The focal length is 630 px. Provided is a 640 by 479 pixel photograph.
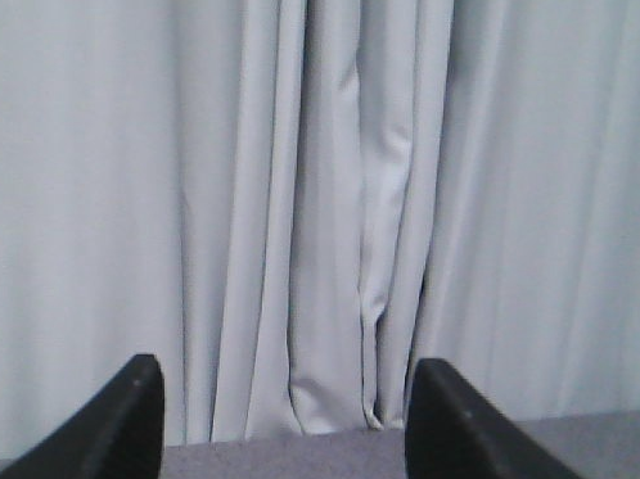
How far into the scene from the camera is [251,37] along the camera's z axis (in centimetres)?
51.5

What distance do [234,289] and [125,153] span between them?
156 millimetres

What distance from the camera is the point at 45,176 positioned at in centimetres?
51.3

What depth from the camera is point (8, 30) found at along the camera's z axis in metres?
0.485

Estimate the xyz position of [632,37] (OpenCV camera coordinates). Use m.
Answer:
(0.320, -0.207, 0.664)

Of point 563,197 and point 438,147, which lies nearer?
point 438,147

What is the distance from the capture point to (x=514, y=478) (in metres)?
0.080

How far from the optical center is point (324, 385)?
2.108 feet

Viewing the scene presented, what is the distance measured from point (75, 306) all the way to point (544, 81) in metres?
0.507

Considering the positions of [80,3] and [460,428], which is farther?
[80,3]

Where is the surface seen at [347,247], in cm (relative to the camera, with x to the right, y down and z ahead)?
(2.6, 0.7, 59.0)

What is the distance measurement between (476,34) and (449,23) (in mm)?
46

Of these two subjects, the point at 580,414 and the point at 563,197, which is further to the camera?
the point at 580,414

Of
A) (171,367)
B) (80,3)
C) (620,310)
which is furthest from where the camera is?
(620,310)

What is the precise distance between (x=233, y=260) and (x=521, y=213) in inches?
13.02

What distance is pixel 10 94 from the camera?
499 mm

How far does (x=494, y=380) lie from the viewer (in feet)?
2.483

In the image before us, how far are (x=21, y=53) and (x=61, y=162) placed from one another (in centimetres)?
9.0

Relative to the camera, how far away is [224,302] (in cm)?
58.6

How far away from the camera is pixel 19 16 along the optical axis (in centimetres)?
48.2

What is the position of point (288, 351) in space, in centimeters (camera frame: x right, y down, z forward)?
(-3.2, 11.2, 63.5)

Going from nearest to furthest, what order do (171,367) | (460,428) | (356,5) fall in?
(460,428)
(356,5)
(171,367)

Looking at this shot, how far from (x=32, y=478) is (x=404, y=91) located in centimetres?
54.2
